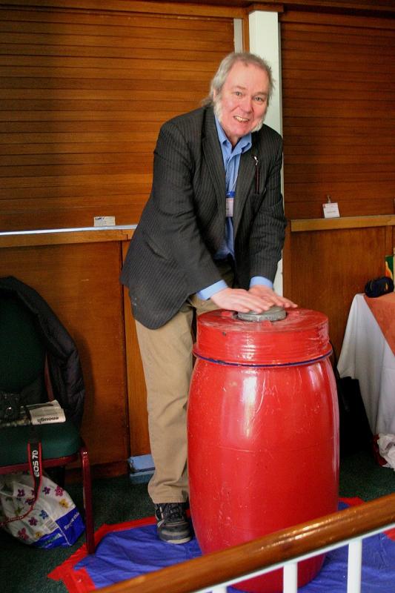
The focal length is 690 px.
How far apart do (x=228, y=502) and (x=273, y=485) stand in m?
0.16

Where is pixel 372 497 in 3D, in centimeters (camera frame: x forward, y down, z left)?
(290, 85, -74)

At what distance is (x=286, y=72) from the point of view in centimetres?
335

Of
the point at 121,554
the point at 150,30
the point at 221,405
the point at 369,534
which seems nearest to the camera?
the point at 369,534

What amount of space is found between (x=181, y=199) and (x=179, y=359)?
23.7 inches

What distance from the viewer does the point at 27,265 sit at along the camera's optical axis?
9.73 feet

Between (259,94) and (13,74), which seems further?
(13,74)

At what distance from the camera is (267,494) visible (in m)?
2.03

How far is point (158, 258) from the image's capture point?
98.0 inches

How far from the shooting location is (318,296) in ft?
11.7

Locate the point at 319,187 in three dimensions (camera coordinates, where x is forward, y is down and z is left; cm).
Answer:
(353, -56, -62)

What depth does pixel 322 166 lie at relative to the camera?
11.5 ft

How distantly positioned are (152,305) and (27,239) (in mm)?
763

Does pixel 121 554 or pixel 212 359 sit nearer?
pixel 212 359

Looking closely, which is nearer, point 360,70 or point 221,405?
point 221,405

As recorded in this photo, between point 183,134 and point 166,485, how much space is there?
1.30 metres

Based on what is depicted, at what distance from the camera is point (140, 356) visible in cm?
319

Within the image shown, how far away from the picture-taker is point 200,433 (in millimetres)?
2133

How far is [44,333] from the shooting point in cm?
285

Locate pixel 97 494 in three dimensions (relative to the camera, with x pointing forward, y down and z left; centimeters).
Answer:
(301, 87, 44)

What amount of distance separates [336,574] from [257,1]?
242 centimetres

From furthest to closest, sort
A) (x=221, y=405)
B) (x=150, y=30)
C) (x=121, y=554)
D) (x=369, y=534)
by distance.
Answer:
(x=150, y=30), (x=121, y=554), (x=221, y=405), (x=369, y=534)

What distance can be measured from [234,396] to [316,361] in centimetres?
27
